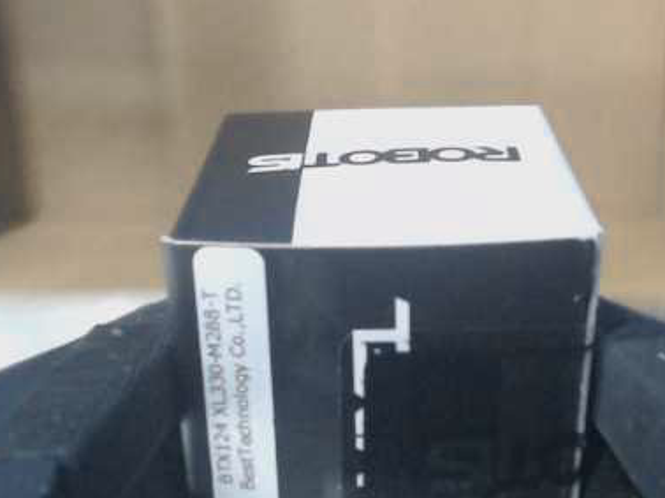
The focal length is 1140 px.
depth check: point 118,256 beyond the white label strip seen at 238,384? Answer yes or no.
yes
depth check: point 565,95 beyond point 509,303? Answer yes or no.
yes
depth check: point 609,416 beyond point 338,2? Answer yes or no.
no
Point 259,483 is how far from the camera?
It's about 13.6 cm away.
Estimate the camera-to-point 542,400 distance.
Point 542,400 sits about 13.1 cm away.
